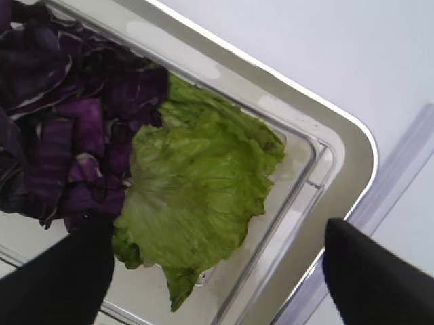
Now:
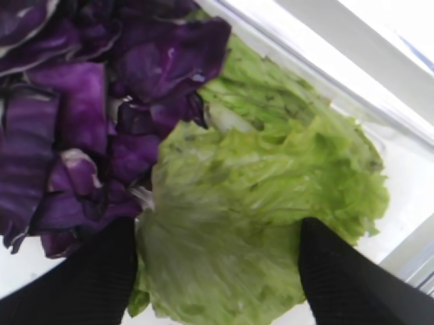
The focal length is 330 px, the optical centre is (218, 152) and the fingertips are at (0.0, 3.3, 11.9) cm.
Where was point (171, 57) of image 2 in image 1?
[138, 91]
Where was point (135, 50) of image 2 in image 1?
[117, 88]
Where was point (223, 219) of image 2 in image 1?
[175, 183]
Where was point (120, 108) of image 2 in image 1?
[112, 126]
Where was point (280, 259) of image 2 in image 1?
[221, 215]
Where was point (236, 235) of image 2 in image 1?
[185, 194]
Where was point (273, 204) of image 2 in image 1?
[207, 173]
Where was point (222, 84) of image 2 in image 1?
[171, 104]
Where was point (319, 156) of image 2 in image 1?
[228, 138]
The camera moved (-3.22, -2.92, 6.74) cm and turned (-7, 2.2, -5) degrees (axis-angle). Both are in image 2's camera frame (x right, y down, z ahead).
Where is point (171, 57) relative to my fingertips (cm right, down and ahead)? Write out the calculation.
Same point in image 1: (138, 91)
Lens distortion: small
With the camera's turn undone = (138, 91) rotated by (7, -2.2, 5) degrees = (129, 40)
Parallax in x = 129 - 171 = -42 px
Pixels from centre = 129 - 218 = -89 px
Depth = (focal length · move right - pixels from centre · move ahead) / parallax = (330 · (-3.22) - (-89) · 6.74) / (-42) = (-1062.6 - (-599.86)) / (-42) = -462.74 / (-42) = 11.0 cm
Right of the camera = (x - centre x) · depth / focal length = (171 - 218) · 11.0 / 330 = -1.6 cm
Down from the camera = (y - centre y) · depth / focal length = (57 - 152) · 11.0 / 330 = -3.2 cm
From the fingertips = (right, down, depth) - fingertips = (-1.6, -3.2, 11.0) - (0.0, 3.3, 11.9) = (-1.6, -6.5, -0.9) cm
Between the fingers? no
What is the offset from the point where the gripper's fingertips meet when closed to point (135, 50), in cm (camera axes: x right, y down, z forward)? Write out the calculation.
Same point in image 1: (117, 88)
Lens distortion: small
With the camera's turn undone = (117, 88) rotated by (7, -2.2, 5) degrees = (107, 34)
Parallax in x = 107 - 135 = -28 px
Pixels from centre = 107 - 218 = -111 px
Depth = (focal length · move right - pixels from centre · move ahead) / parallax = (330 · (-3.22) - (-111) · 6.74) / (-28) = (-1062.6 - (-748.14)) / (-28) = -314.46 / (-28) = 11.2 cm
Right of the camera = (x - centre x) · depth / focal length = (135 - 218) · 11.2 / 330 = -2.8 cm
Down from the camera = (y - centre y) · depth / focal length = (50 - 152) · 11.2 / 330 = -3.5 cm
From the fingertips = (right, down, depth) - fingertips = (-2.8, -3.5, 11.2) - (0.0, 3.3, 11.9) = (-2.8, -6.8, -0.7) cm
Between the fingers? no
